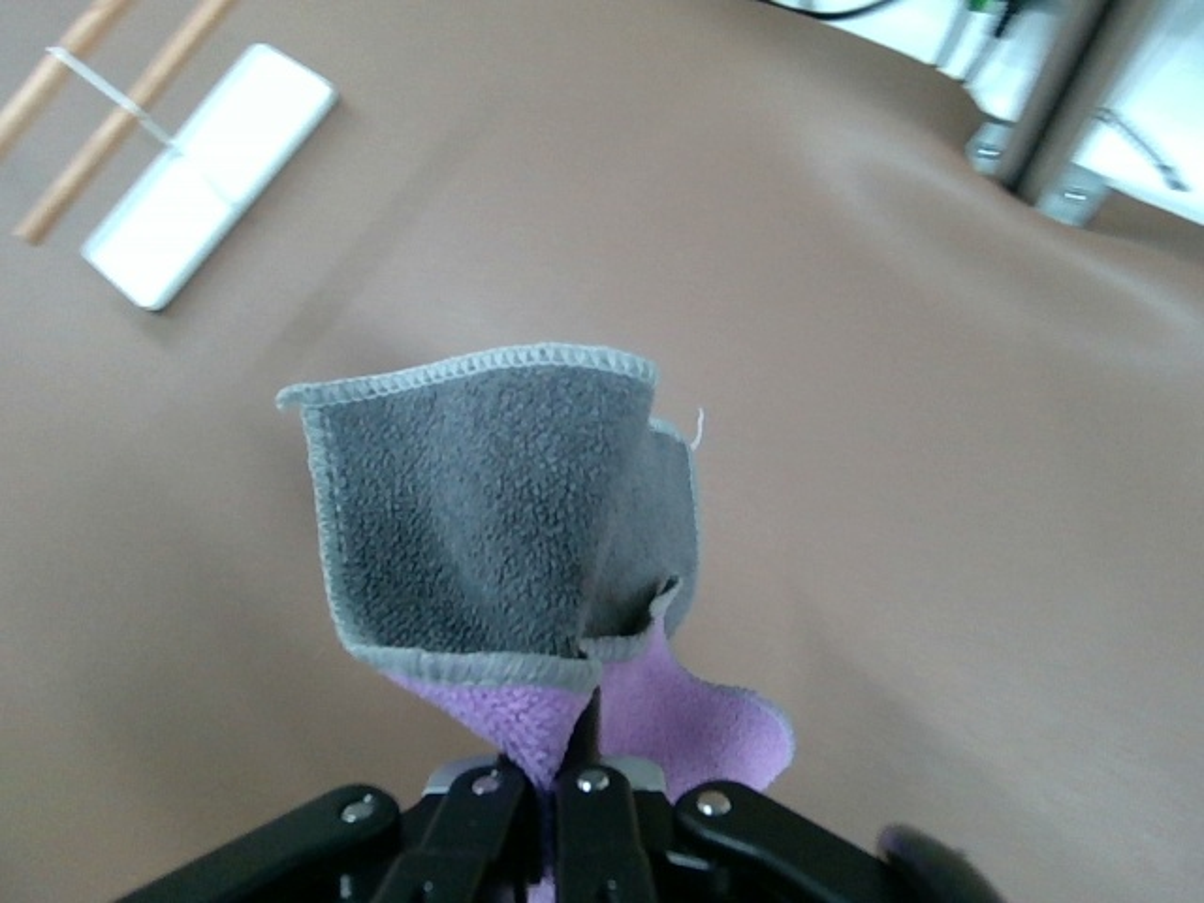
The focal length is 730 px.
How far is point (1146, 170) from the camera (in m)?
0.436
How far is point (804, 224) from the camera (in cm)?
48.2
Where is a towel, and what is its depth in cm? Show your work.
Position in the image: (508, 527)
Opposite edges: (339, 634), (696, 544)
Span in the image = √((696 − 339)² + (634 − 544)²) = 368 px
Real span ≈ 9.1 cm
Depth = focal length × real span / span in the image = 730 × 9.1 / 368 = 18.1 cm
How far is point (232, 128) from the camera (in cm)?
62.3
